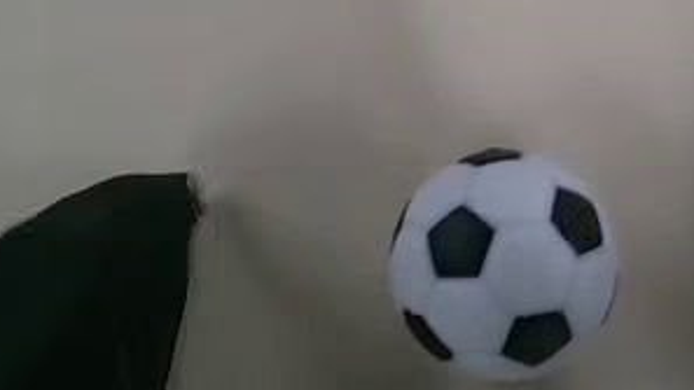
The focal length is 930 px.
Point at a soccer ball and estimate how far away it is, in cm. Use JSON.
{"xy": [501, 262], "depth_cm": 8.1}
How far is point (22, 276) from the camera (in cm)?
6.9
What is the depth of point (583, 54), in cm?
11.2
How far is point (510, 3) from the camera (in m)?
0.11
